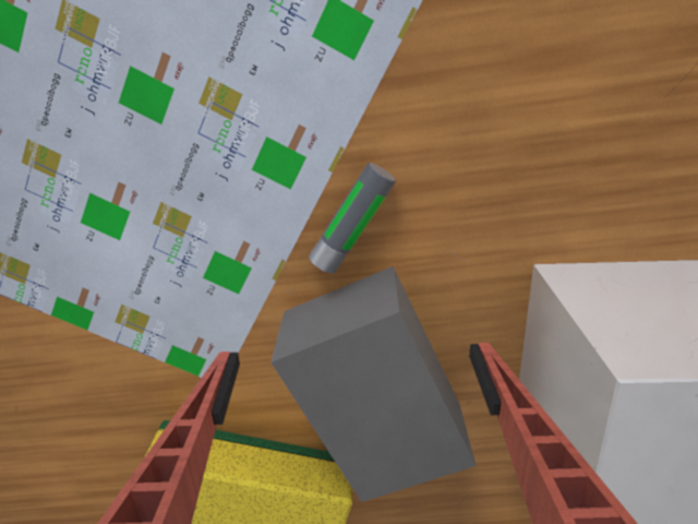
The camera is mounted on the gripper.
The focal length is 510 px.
### Is the battery at pixel x=351, y=217 farther from the camera than the sponge at pixel x=268, y=484, or is it the other way around?
the sponge

### If I'm looking through this camera, how far away is the spot at pixel x=573, y=37? A rough figure will do.
~0.20m

### The block at pixel x=373, y=386 closer than 0.4m to the lens? Yes or no?
yes

### Checking: how far is the spot at pixel x=1, y=368 from my camera right now? A rough figure will do.
~0.27m

### Camera distance of the spot at pixel x=77, y=259? A rough figure will do.
~0.24m

### Does the spot at pixel x=525, y=110 sit beyond the 0.094m mark from the camera? Yes or no?
yes

